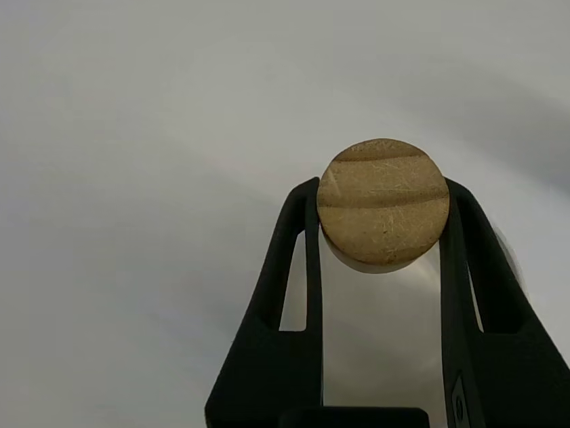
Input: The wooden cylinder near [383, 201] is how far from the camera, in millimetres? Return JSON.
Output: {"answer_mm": 119}
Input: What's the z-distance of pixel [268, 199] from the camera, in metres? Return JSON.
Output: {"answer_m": 0.265}
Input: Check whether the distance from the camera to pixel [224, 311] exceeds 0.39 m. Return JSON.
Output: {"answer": false}
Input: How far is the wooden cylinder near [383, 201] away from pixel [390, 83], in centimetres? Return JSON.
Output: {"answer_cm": 17.7}
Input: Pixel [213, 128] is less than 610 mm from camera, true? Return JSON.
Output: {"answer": true}
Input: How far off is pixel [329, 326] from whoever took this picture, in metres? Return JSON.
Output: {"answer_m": 0.240}
